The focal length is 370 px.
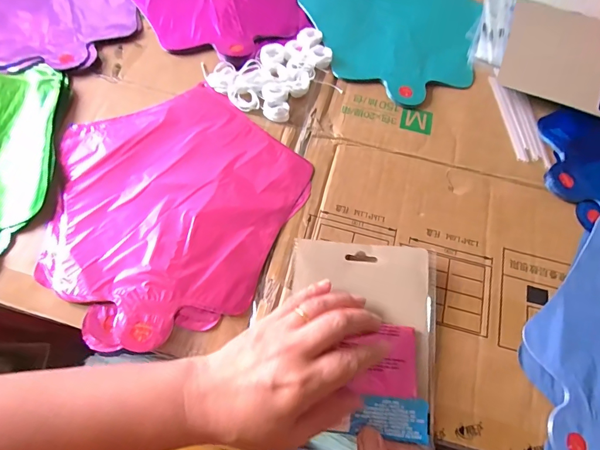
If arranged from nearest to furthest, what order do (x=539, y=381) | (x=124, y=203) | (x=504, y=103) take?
(x=539, y=381), (x=124, y=203), (x=504, y=103)

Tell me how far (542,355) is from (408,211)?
16.0cm

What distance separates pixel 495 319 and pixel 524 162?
0.172 meters

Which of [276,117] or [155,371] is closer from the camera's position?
[155,371]

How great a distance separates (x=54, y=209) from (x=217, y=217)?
0.147 m

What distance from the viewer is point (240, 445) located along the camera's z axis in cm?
23.7

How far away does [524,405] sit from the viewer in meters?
0.292

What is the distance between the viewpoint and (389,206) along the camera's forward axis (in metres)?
0.355

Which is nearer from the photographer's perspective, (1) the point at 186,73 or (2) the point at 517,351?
(2) the point at 517,351

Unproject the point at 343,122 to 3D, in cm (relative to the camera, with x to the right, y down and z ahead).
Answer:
(4.7, -11.0, 39.7)

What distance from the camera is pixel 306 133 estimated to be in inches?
15.33

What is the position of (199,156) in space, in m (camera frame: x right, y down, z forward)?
(-0.099, -0.067, 0.365)

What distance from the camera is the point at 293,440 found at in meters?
0.243

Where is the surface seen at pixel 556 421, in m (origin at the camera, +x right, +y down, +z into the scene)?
(0.193, 0.148, 0.279)

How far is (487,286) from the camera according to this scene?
12.90 inches

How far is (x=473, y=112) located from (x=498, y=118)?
0.027 metres

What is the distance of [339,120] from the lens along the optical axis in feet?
1.306

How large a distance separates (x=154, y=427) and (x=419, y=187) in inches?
11.66

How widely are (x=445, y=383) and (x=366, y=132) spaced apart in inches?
9.79

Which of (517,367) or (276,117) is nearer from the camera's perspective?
(517,367)

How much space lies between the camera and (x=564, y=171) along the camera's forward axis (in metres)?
0.375

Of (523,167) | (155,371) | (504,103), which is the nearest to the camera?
(155,371)

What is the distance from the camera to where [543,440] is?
28.0 cm
